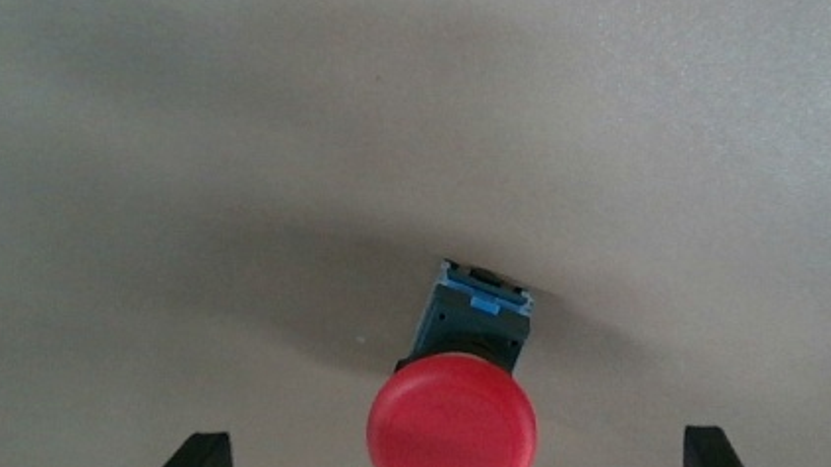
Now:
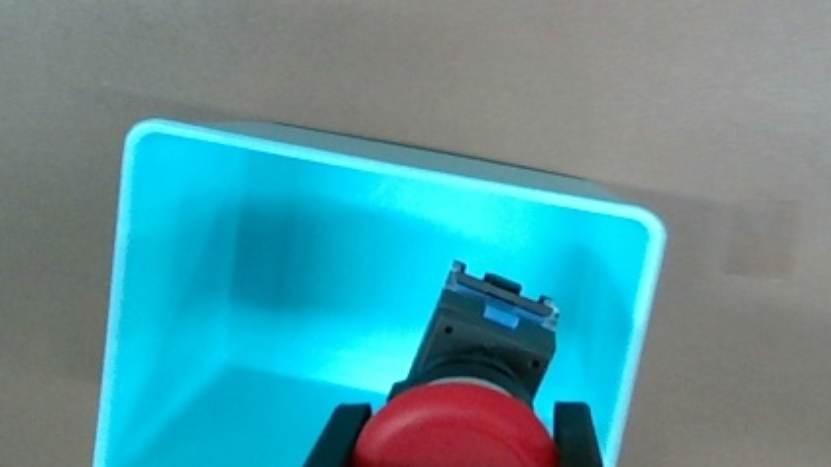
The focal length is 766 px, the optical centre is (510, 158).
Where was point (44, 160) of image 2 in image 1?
out of view
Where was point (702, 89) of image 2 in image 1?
out of view
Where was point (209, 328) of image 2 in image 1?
out of view
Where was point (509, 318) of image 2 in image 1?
moved
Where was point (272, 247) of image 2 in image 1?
out of view
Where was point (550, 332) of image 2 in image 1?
moved
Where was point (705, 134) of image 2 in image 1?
out of view
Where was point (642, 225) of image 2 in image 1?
out of view
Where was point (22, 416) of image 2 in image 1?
out of view
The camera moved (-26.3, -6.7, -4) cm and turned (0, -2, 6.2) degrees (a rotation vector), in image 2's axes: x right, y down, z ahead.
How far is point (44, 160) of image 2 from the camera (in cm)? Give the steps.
In image 1: out of view, so can't triangulate
Depth by eye ≈ 26.9 cm
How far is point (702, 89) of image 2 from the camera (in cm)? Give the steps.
In image 1: out of view, so can't triangulate
Depth by eye ≈ 26.4 cm
